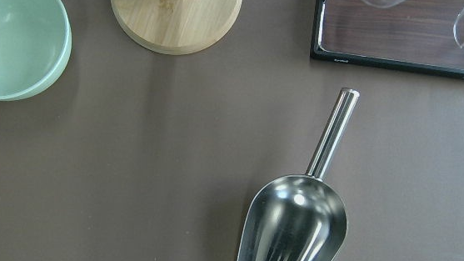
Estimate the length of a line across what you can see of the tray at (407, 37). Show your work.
Actual size ~ 16.1 cm
Edges: (315, 5), (454, 20)
Size in the image = sqrt((454 - 315)**2 + (20 - 5)**2) = 140 px
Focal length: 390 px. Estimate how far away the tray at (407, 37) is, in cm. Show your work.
Depth = focal length * actual size / size in the image = 390 * 16.1 / 140 = 44.9 cm
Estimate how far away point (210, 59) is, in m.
0.434
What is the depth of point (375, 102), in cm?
43.0
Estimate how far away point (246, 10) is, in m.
0.442
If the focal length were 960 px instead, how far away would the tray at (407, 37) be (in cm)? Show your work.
Depth = focal length * actual size / size in the image = 960 * 16.1 / 140 = 110.4 cm
